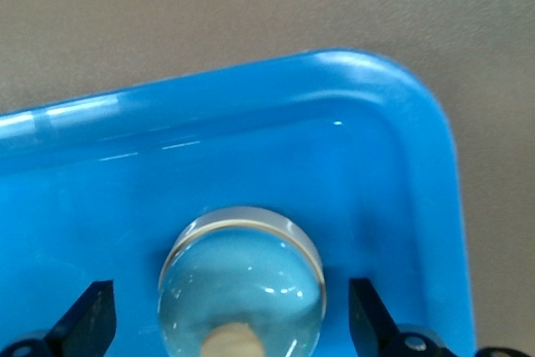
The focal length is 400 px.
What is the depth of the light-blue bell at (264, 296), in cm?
13.7
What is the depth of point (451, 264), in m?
0.122
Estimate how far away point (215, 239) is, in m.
0.136
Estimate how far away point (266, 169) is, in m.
0.151
